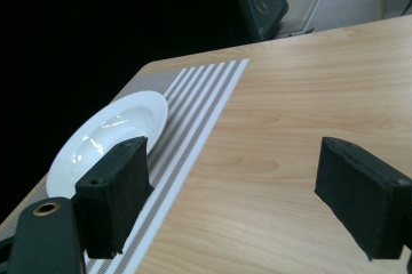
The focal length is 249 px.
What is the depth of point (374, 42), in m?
0.300
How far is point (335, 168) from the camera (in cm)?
8.7
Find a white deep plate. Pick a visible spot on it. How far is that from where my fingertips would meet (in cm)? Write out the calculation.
Where the fingertips would meet: at (231, 155), depth ≈ 11.2 cm
White deep plate: at (104, 134), depth ≈ 41.9 cm
Ahead = object depth − fingertip depth = 41.9 − 11.2 = 30.7 cm
Right of the fingertips ≈ -19.0 cm
Down from the fingertips ≈ -1.4 cm
Total distance = √(ahead² + right² + down²) = √(30.7² + (-19.0)² + (-1.4)²) = 36.1 cm
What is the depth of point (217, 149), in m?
0.302
